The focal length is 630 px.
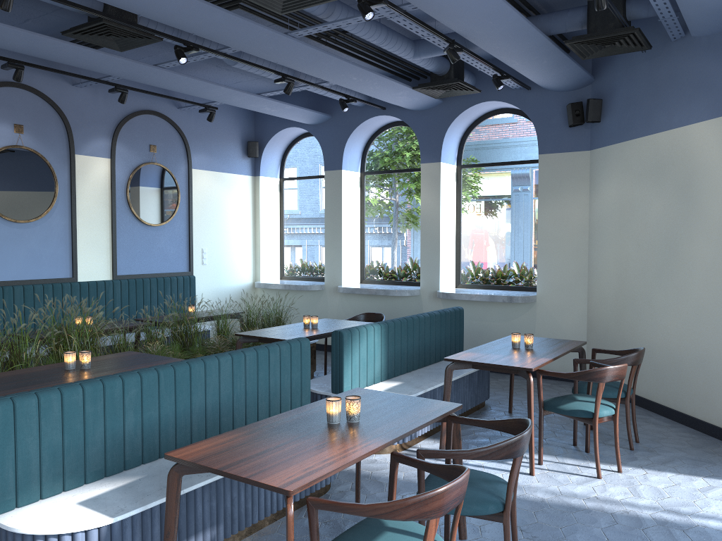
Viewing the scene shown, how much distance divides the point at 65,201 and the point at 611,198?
6.22 m

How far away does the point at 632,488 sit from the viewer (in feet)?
13.7

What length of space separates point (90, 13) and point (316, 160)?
17.0 feet

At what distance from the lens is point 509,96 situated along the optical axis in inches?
300

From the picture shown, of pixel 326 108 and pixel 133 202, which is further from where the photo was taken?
pixel 326 108

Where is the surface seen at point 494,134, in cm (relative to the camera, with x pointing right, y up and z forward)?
(177, 180, 826)

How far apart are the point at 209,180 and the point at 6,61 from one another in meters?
3.06

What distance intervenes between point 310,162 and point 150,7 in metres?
5.42

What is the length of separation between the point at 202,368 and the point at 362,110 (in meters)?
5.96

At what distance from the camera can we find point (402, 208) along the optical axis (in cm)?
909

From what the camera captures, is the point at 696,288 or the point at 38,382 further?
the point at 696,288

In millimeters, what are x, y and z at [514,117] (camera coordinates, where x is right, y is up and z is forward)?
(1986, 1977, 8099)

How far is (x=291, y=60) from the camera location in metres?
6.02

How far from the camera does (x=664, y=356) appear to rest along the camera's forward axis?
589cm

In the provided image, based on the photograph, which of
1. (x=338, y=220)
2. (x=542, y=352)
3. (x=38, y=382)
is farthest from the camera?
(x=338, y=220)

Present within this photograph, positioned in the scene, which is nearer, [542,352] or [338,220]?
[542,352]

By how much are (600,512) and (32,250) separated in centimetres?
637

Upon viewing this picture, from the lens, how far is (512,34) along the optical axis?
5.30 metres

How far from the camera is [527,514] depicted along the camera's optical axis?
12.4 feet

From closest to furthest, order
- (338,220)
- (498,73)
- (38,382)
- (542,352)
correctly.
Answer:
1. (38,382)
2. (542,352)
3. (498,73)
4. (338,220)

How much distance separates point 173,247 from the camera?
8729 mm

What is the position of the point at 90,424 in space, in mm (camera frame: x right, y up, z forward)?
(-1326, -755, 3065)

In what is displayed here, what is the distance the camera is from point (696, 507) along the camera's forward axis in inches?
152
